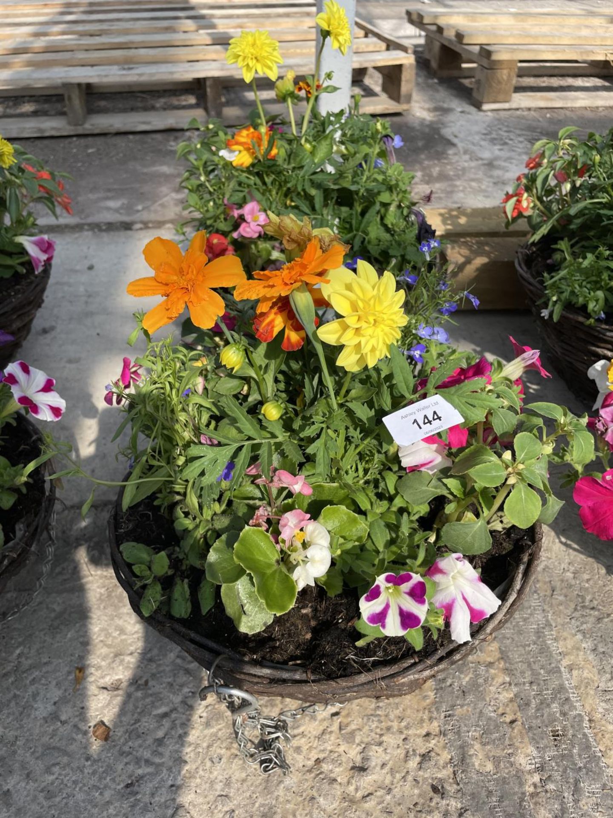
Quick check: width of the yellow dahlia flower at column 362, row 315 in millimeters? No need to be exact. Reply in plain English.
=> It measures about 69 mm.
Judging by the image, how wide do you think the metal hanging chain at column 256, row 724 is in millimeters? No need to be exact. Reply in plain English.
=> Something like 64 mm.
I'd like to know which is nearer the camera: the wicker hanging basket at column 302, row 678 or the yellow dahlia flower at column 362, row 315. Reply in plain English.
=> That's the yellow dahlia flower.
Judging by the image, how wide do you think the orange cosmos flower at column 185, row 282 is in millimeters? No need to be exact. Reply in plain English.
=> Best guess: 78 mm.
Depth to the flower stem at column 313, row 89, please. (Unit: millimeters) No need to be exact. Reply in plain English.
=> It's 1005 mm away.
